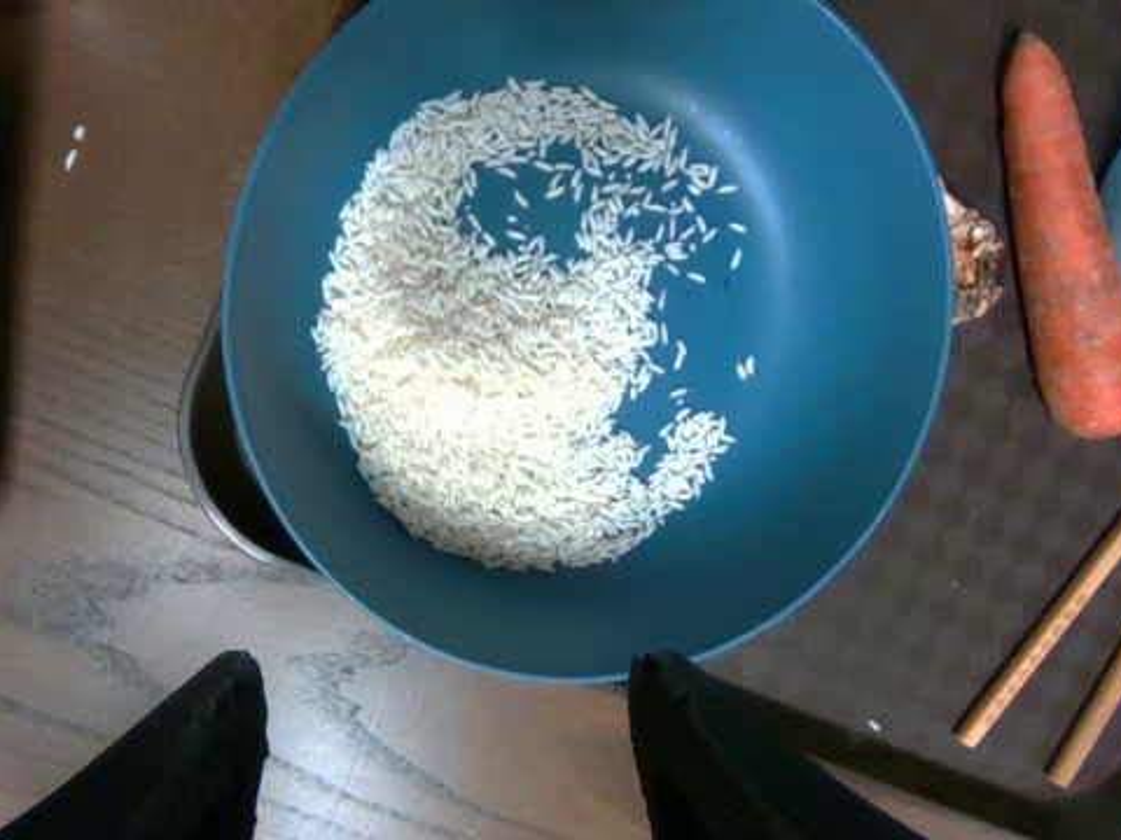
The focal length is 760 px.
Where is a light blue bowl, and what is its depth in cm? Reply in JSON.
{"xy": [762, 73], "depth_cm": 21.8}
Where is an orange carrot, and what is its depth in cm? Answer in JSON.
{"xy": [1080, 311], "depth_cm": 24.7}
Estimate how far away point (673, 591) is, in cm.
23.8
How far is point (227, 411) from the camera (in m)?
0.240
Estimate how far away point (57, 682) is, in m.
0.252
